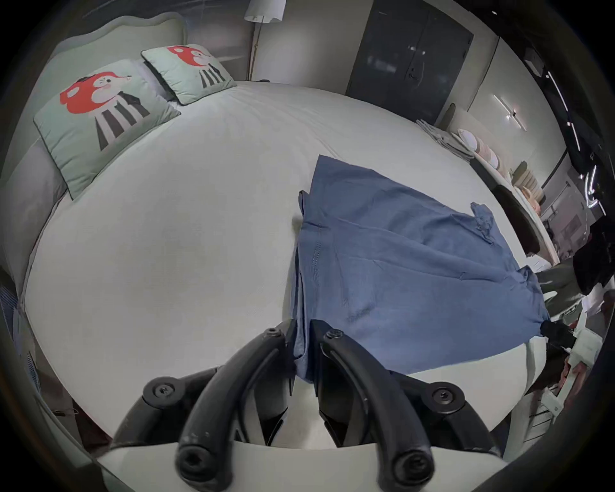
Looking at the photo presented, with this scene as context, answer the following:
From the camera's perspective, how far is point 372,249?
19.5 cm

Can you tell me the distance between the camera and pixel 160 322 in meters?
0.128

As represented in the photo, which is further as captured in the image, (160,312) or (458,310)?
(458,310)

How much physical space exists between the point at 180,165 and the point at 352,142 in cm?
37.8

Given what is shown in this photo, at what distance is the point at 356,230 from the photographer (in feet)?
0.674

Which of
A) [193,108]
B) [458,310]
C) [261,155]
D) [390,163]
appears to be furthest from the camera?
[193,108]

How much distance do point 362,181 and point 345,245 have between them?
5.07 inches

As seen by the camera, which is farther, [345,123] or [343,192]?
[345,123]

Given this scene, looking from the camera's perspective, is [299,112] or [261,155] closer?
[261,155]

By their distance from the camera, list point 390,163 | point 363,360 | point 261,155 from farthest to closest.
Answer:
point 390,163
point 261,155
point 363,360

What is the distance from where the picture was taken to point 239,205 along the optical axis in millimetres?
219

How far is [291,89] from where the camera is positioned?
2.318 ft

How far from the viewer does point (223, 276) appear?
0.169 m

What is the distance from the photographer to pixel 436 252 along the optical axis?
0.667 feet

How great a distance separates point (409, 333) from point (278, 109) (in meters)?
0.632

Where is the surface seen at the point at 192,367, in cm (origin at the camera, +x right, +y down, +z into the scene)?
(-10.3, 10.8, 11.6)

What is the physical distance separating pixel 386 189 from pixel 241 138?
0.298 meters

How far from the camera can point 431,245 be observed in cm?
21.8

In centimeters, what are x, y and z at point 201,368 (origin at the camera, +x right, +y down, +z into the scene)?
(-9.3, 10.8, 11.8)

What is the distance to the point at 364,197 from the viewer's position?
24.1 cm

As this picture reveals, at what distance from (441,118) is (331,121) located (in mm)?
2865

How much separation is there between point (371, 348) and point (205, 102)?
2.798 ft

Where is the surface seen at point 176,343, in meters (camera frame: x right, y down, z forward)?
(-0.122, 0.091, 0.123)
